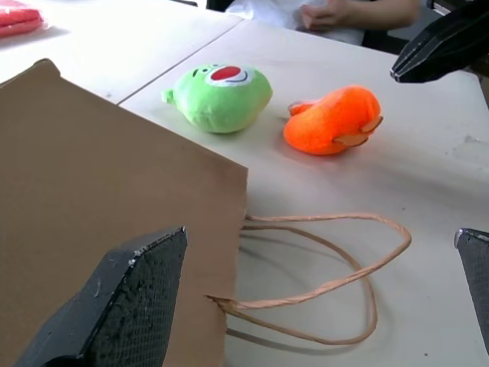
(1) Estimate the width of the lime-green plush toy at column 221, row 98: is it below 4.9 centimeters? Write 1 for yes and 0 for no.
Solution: 0
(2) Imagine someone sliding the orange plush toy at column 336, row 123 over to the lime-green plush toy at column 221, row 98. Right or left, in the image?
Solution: Left
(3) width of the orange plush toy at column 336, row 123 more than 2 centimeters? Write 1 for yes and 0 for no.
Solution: 1
